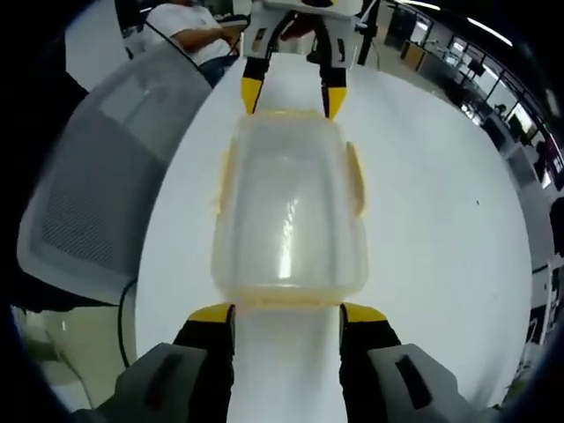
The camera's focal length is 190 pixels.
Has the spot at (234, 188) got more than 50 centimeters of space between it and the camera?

no

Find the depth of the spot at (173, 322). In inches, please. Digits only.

6.3

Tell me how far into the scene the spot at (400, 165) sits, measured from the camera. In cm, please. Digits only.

25.2

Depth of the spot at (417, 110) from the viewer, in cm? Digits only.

34.1

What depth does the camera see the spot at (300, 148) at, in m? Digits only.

0.230

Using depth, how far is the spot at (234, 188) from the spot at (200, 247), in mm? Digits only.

77

